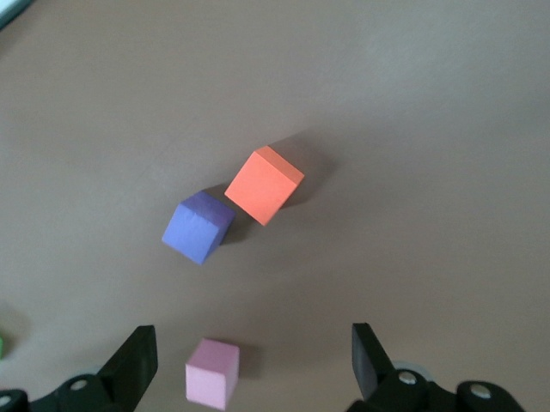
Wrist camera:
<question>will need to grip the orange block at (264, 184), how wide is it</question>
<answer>approximately 6.0 cm</answer>
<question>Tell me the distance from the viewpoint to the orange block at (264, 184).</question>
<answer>approximately 36.7 cm</answer>
